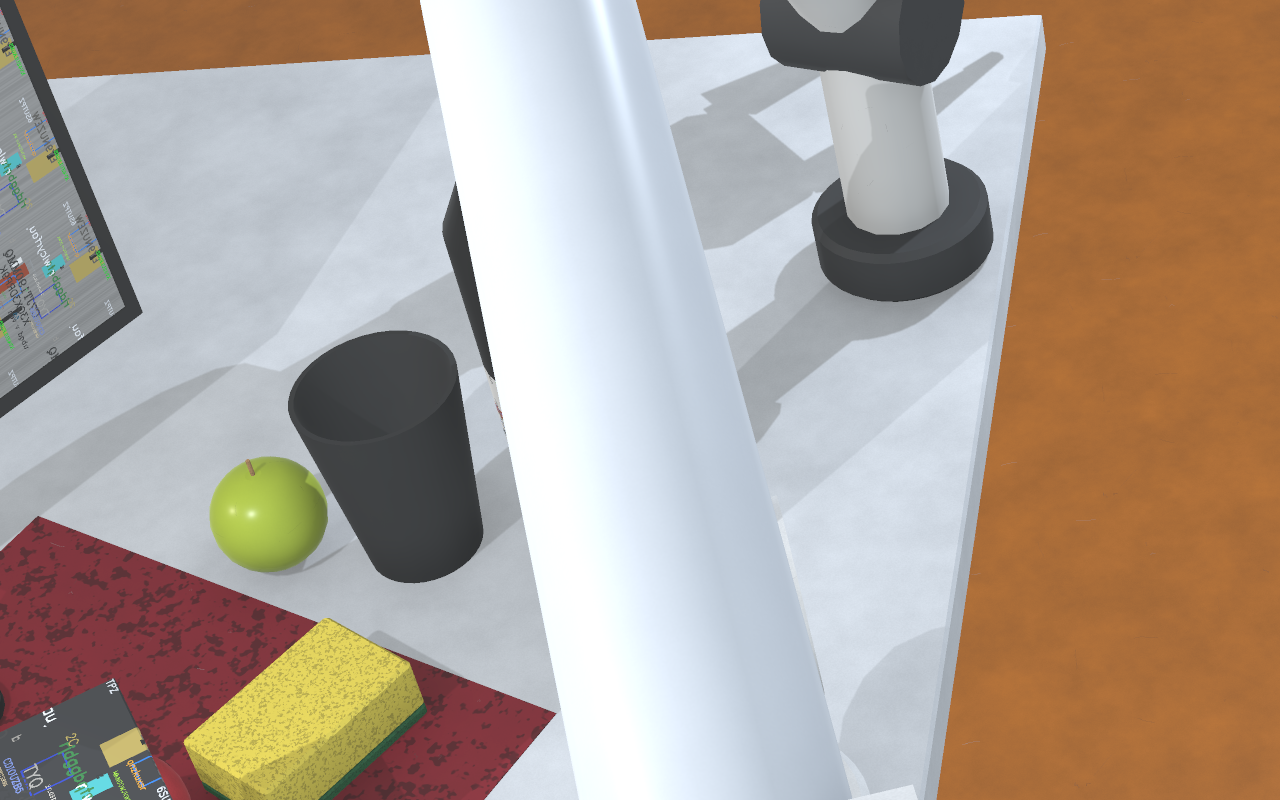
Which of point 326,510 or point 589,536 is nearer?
point 589,536

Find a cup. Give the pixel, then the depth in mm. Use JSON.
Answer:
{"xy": [404, 470], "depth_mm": 1390}

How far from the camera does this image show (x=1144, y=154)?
2.858m

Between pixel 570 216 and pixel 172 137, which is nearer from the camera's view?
pixel 570 216

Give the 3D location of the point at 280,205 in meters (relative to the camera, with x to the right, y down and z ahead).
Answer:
(-0.233, -0.126, 1.756)

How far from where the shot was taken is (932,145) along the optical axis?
151.9 cm

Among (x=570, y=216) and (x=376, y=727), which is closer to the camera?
(x=570, y=216)

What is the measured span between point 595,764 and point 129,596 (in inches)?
34.06

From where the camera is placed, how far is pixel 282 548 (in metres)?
1.451

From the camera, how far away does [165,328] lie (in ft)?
5.506

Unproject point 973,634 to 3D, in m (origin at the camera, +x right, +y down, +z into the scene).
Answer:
(0.293, 0.206, 2.382)

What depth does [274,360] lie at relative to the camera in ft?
5.348

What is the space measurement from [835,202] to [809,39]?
14.2 cm

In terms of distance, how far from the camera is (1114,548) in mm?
2427

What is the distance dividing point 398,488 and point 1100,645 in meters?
1.091

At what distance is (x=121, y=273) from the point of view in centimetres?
149.4

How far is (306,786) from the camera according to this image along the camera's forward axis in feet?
4.348

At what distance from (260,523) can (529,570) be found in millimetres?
146
